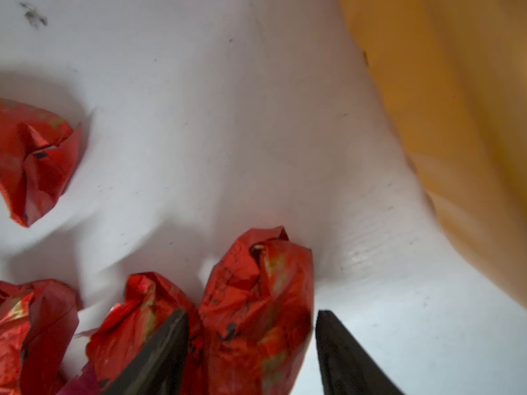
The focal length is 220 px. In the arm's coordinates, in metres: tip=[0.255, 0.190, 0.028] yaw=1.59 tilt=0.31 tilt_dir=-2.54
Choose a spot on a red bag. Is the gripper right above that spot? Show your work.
Red bag: pixel (256, 310)
Going straight down, the gripper lands at: (247, 322)
Error right in the picture ≈ 0.005 m
Error up in the picture ≈ 0.015 m
Picture right, in the arm's axes = (cos(yaw), sin(yaw)) = (cos(1.59), sin(1.59)) = (-0.019, 1.000)
Picture up, in the arm's axes = (-sin(yaw), cos(yaw)) = (-1.000, -0.019)
Move = error right × picture right + error up × picture up = 0.005 × (-0.019, 1.000) + 0.015 × (-1.000, -0.019) = (-0.015, 0.005) m
Goal = tip + move = (0.255, 0.190) + (-0.015, 0.005) = (0.240, 0.195) m
Length of the move = √((-0.015)² + 0.005²) = 0.016 m
Lined up (within 0.02 m)? 0.016 < 0.02, so yes
